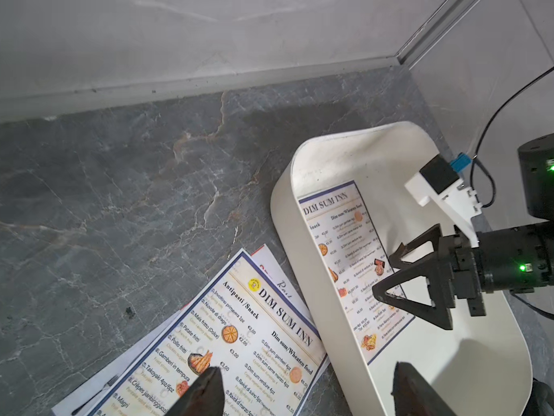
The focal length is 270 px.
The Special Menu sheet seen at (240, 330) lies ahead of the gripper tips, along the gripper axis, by 0.13 m.
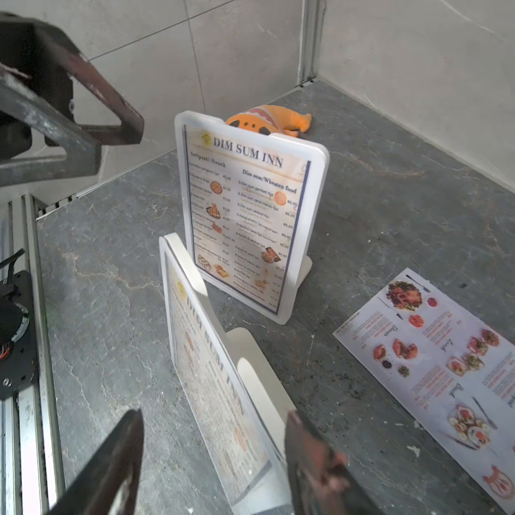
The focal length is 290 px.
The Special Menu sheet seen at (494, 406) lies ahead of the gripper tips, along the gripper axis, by 0.14 m.
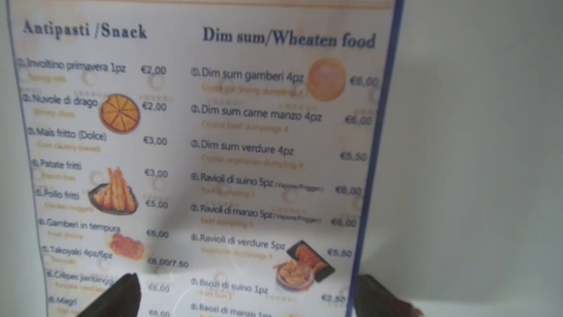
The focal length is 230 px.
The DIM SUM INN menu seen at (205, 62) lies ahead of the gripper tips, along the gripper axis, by 0.02 m.
